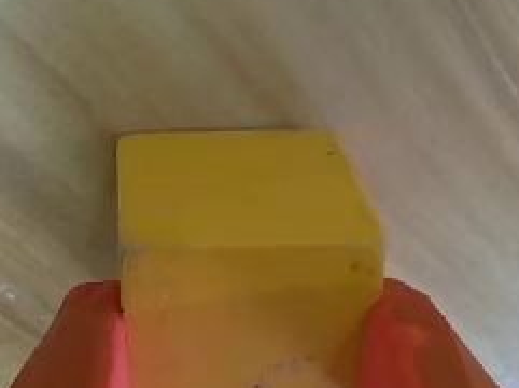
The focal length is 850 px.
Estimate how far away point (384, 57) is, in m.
0.151
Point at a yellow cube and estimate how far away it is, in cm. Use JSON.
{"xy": [240, 296], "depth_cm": 12.7}
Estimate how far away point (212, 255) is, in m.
0.124
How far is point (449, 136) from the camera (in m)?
0.162
